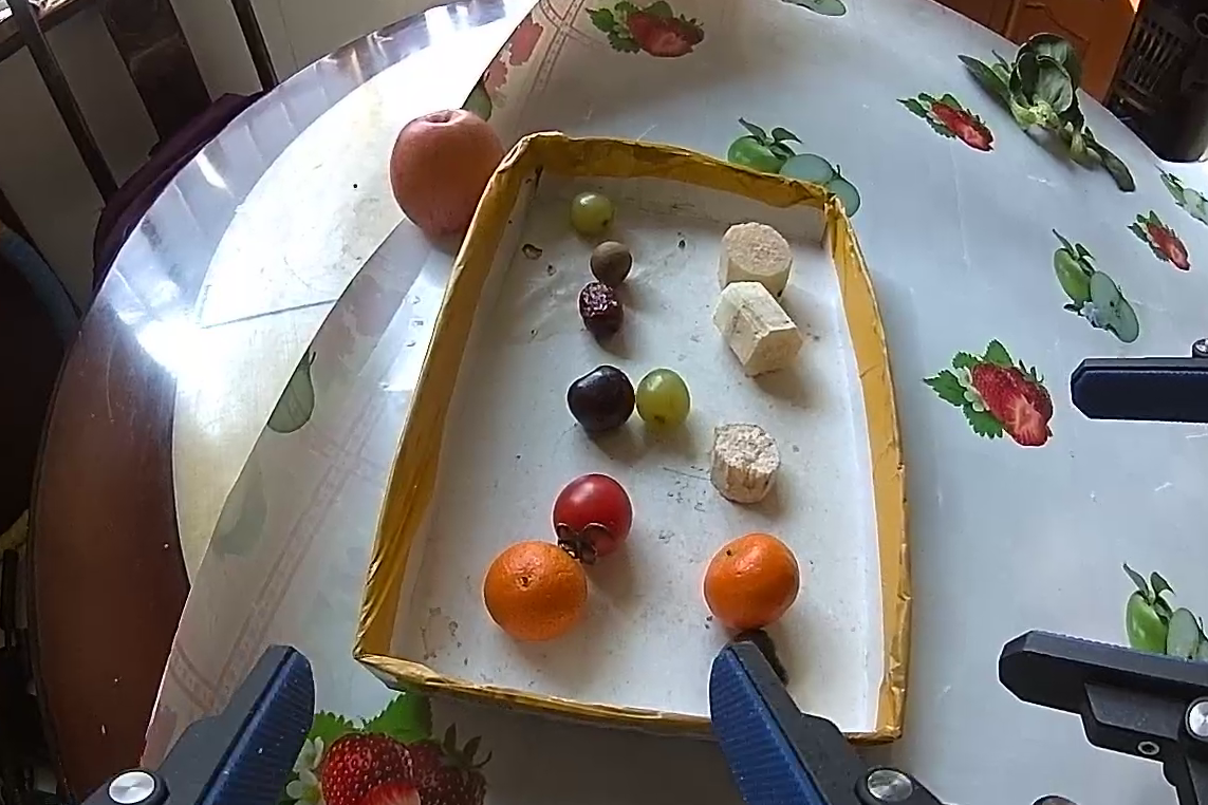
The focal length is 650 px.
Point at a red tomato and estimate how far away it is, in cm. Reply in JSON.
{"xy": [592, 510], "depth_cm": 23.5}
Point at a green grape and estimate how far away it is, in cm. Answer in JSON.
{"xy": [662, 396], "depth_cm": 26.8}
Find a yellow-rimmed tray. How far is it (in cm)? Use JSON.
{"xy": [486, 453], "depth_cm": 28.0}
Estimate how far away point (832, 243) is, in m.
0.315
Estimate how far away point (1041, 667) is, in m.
0.091
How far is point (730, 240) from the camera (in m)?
0.303
